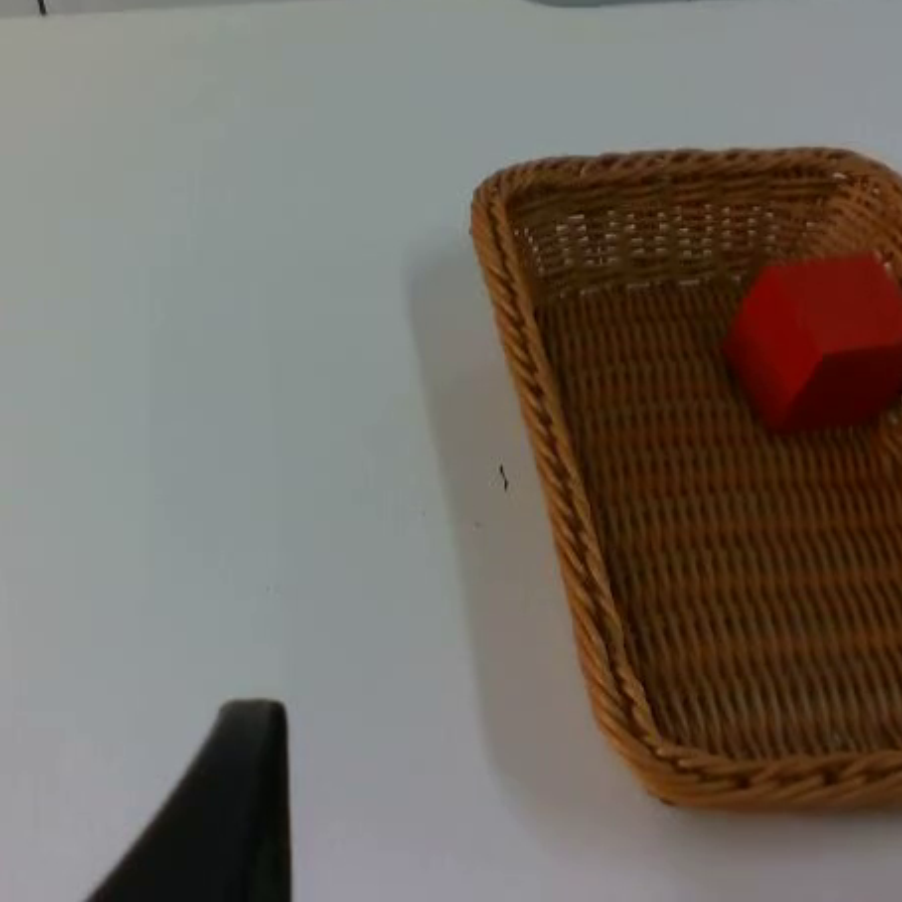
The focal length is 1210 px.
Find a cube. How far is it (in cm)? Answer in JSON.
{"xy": [829, 338], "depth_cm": 46.0}
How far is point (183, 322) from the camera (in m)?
0.563
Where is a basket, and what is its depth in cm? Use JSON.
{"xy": [533, 388], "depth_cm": 44.6}
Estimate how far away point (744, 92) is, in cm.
67.9
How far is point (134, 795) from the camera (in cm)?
41.4
